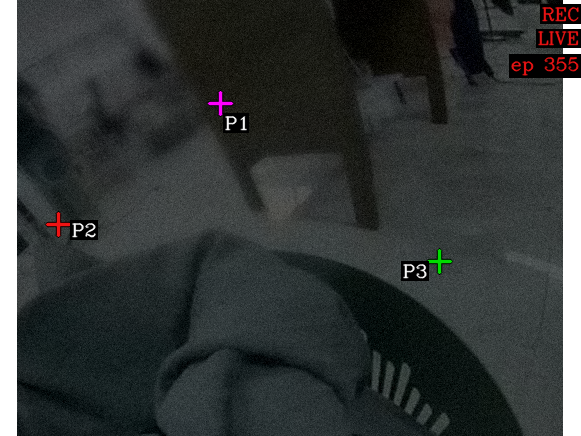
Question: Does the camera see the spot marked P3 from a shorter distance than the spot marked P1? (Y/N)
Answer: Y

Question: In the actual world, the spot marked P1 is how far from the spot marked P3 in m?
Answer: 0.6 m

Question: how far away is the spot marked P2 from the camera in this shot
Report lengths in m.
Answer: 2.2 m

